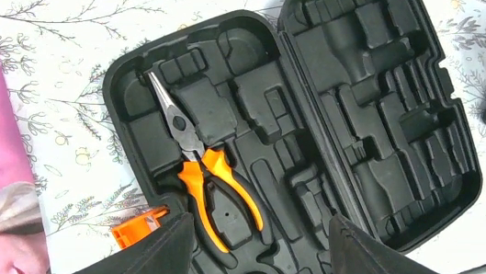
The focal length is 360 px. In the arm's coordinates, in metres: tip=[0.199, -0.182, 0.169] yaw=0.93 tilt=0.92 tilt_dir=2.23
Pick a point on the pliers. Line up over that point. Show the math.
Pliers: at (181, 128)
Spot straight below the gripper: (204, 199)
Offset right in the image ≈ -0.016 m
Offset up in the image ≈ 0.055 m
Image right, in the arm's axes = (cos(yaw), sin(yaw)) = (cos(0.93), sin(0.93)) = (0.598, 0.802)
Image up, in the arm's axes = (-sin(yaw), cos(yaw)) = (-0.802, 0.598)
Move = offset right * image right + offset up * image up = -0.016 * (0.598, 0.802) + 0.055 * (-0.802, 0.598) = (-0.054, 0.020) m
New position = tip + move = (0.199, -0.182) + (-0.054, 0.020) = (0.145, -0.162) m
Distance to move = sqrt((-0.054)^2 + 0.020^2) = 0.058 m
Already lined up (within 0.02 m)? 0.058 >= 0.02, so no
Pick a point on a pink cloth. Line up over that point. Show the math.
Pink cloth: at (0, 158)
Spot straight below the gripper: (204, 199)
Offset right in the image ≈ -0.134 m
Offset up in the image ≈ 0.030 m
Image right, in the arm's axes = (cos(yaw), sin(yaw)) = (cos(0.93), sin(0.93)) = (0.598, 0.802)
Image up, in the arm's axes = (-sin(yaw), cos(yaw)) = (-0.802, 0.598)
Move = offset right * image right + offset up * image up = -0.134 * (0.598, 0.802) + 0.030 * (-0.802, 0.598) = (-0.104, -0.090) m
New position = tip + move = (0.199, -0.182) + (-0.104, -0.090) = (0.095, -0.272) m
Distance to move = sqrt((-0.104)^2 + (-0.090)^2) = 0.138 m
Already lined up (within 0.02 m)? 0.138 >= 0.02, so no
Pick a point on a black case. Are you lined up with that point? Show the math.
Black case: at (328, 108)
Spot straight below the gripper: (204, 199)
Offset right in the image ≈ 0.108 m
Offset up in the image ≈ 0.078 m
Image right, in the arm's axes = (cos(yaw), sin(yaw)) = (cos(0.93), sin(0.93)) = (0.598, 0.802)
Image up, in the arm's axes = (-sin(yaw), cos(yaw)) = (-0.802, 0.598)
Move = offset right * image right + offset up * image up = 0.108 * (0.598, 0.802) + 0.078 * (-0.802, 0.598) = (0.002, 0.133) m
New position = tip + move = (0.199, -0.182) + (0.002, 0.133) = (0.201, -0.049) m
Distance to move = sqrt(0.002^2 + 0.133^2) = 0.133 m
Lined up (within 0.02 m)? 0.133 >= 0.02, so no
